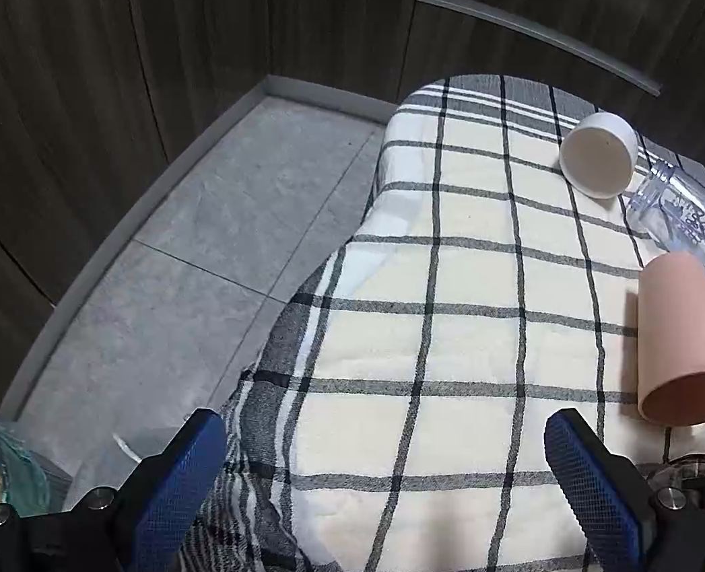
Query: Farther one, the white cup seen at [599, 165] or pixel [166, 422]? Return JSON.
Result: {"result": "pixel [166, 422]"}
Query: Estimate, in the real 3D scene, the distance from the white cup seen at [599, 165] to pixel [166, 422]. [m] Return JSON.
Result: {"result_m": 0.745}
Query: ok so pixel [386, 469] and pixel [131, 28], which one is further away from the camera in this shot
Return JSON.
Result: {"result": "pixel [131, 28]"}
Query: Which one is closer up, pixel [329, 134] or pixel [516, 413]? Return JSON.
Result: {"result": "pixel [516, 413]"}
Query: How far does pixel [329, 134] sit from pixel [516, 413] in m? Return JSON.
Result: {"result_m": 1.013}
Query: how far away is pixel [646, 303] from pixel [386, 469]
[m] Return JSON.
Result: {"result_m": 0.201}
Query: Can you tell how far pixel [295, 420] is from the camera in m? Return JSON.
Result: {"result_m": 0.203}
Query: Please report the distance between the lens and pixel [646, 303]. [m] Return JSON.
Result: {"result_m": 0.227}
